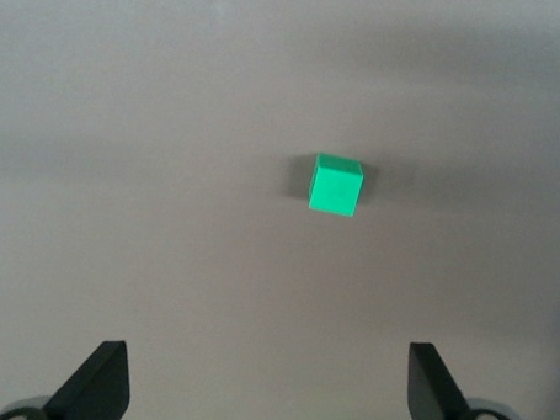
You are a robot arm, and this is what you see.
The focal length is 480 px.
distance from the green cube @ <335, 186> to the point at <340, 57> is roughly 9.0cm
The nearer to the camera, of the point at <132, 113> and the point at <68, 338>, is the point at <132, 113>.
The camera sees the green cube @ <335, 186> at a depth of 33.8cm.
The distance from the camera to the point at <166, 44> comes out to 33.0cm.
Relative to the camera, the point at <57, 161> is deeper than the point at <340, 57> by 5.1cm.
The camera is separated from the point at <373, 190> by 37.2cm.
